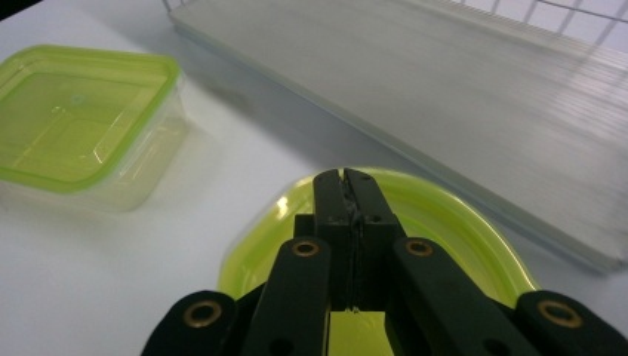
Comparing the spot at column 476, row 113 and the spot at column 622, row 220, the smaller distance from the camera belongs to the spot at column 622, row 220.
Between the spot at column 553, row 110 and the spot at column 411, row 34, the nearer to the camera turns out to be the spot at column 553, row 110.
The segment joining the spot at column 476, row 113 and the spot at column 622, row 220 has a length of 9 cm.
